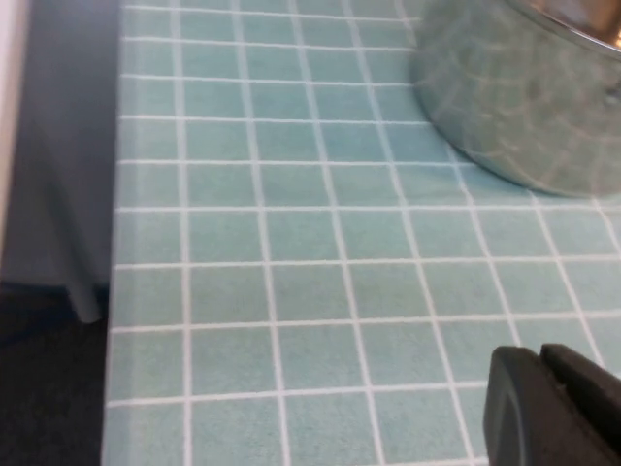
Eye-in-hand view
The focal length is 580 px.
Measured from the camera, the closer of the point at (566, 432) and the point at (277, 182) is the point at (566, 432).
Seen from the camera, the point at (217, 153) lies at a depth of 39.1 cm.
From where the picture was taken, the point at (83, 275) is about 101.1 cm away.
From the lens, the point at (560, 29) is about 32.3 cm away.
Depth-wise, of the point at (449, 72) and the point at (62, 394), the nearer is the point at (449, 72).
